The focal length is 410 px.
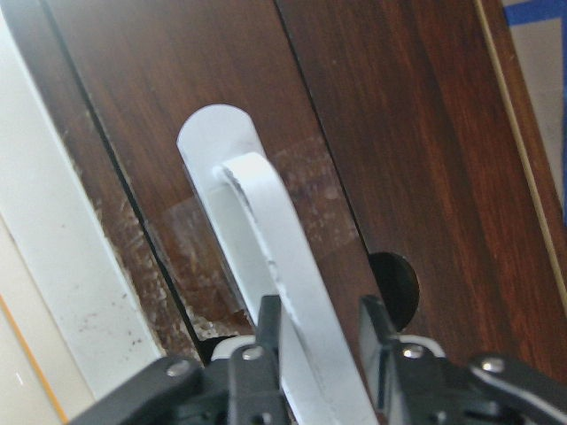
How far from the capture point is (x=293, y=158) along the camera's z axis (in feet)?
0.55

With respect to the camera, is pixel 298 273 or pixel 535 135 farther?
pixel 535 135

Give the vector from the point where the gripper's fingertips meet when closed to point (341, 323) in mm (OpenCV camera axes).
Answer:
(10, 9, 16)

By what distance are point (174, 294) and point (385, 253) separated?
0.298 ft

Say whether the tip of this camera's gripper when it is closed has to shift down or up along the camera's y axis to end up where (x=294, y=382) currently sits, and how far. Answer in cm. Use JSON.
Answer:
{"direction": "down", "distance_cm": 2.6}

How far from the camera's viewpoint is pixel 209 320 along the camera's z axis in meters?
0.16

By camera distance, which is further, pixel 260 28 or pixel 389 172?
pixel 389 172

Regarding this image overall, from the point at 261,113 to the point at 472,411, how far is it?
11.9cm

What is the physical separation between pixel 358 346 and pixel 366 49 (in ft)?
0.42

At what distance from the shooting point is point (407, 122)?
0.18 meters

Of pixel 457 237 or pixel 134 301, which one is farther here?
pixel 457 237

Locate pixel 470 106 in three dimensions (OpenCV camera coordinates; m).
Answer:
(0.084, -0.049, 0.194)

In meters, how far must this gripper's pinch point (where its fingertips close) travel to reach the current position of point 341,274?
0.02

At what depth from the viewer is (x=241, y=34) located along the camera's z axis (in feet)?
0.52

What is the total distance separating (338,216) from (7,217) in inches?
4.74

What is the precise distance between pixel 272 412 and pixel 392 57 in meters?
0.15

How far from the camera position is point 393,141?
0.598 ft

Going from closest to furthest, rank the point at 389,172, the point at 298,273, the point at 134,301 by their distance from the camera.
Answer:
the point at 298,273 → the point at 134,301 → the point at 389,172

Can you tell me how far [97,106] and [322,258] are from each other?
0.10 m

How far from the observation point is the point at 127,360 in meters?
0.15

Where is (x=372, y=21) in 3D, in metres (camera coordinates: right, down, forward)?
(0.035, -0.081, 0.177)

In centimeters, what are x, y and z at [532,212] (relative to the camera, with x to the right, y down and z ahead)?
(12.1, 0.1, 20.7)

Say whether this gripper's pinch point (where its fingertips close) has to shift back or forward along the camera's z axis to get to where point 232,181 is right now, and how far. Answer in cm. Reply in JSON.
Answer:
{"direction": "back", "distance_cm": 2.8}

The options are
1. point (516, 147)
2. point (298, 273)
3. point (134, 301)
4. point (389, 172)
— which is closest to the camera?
point (298, 273)

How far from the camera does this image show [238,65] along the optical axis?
158mm

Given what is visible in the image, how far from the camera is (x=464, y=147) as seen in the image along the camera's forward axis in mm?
194

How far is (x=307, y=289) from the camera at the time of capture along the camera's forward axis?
132 millimetres
